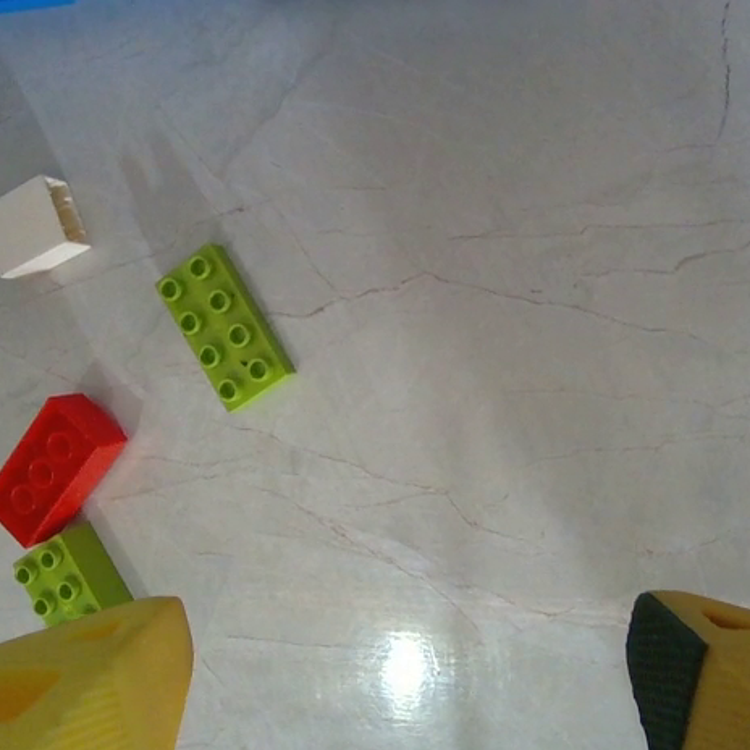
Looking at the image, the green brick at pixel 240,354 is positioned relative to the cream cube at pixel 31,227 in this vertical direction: down.
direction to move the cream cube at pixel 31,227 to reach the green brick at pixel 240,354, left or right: right
